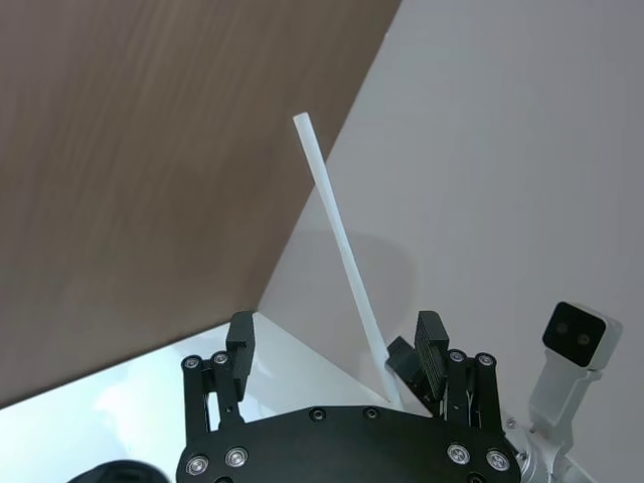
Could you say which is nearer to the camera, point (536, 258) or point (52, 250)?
point (52, 250)

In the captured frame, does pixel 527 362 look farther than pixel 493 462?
Yes

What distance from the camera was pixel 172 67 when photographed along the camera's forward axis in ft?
1.19

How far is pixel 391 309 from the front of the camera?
731 millimetres

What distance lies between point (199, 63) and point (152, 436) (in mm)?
386

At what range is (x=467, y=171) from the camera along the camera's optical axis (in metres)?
0.66

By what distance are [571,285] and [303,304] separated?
46.7cm

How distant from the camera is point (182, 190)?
0.46 m

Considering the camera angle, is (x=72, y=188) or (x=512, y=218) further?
(x=512, y=218)

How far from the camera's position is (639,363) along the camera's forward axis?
58.1 cm

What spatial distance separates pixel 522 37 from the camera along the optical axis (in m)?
0.60

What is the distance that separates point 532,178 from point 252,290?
527mm

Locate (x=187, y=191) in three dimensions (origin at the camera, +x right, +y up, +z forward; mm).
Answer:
(-158, 62, 469)

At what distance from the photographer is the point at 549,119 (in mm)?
598

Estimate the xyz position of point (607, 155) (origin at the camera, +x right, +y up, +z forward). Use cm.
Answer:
(41.8, 12.9, 57.2)

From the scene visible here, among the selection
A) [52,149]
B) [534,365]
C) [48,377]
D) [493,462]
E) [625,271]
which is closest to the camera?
[493,462]

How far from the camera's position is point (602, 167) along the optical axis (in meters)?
0.58

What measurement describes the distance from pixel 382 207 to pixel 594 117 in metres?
0.34

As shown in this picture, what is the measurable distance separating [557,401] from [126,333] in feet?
1.58

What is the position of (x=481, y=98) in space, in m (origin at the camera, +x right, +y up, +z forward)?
(0.259, 0.235, 0.636)

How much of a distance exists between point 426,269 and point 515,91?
319mm

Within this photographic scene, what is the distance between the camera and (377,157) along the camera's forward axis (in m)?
0.71

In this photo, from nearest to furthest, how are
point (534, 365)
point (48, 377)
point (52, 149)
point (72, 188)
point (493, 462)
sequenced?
point (493, 462), point (52, 149), point (72, 188), point (48, 377), point (534, 365)
